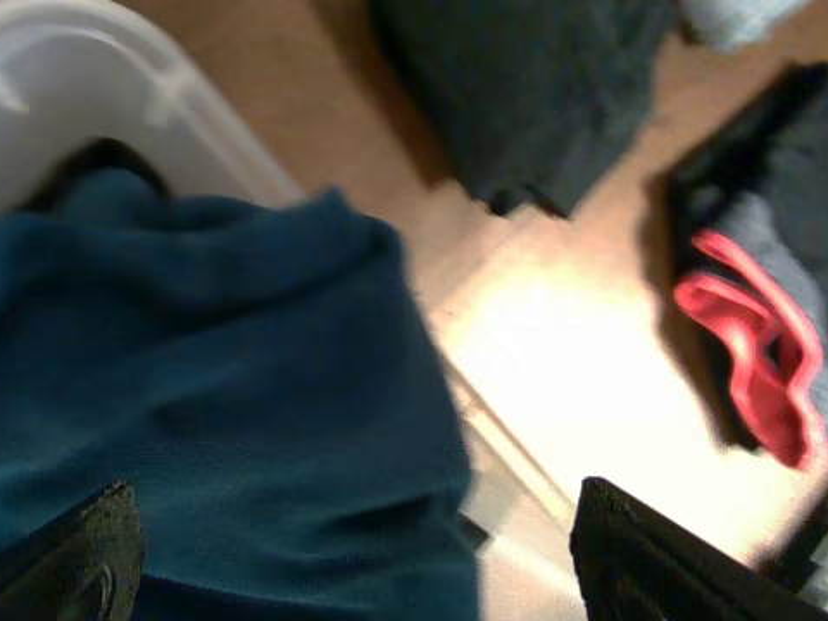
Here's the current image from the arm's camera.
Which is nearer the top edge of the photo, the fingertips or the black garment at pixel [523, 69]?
The black garment at pixel [523, 69] is closer to the top edge than the fingertips.
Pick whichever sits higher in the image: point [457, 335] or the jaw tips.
Point [457, 335] is higher in the image.
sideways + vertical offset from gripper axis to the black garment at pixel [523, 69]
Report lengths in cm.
Move the gripper 7.8 centimeters to the right and 5.9 centimeters up.
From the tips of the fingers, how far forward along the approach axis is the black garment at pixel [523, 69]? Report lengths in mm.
It's 222 millimeters.
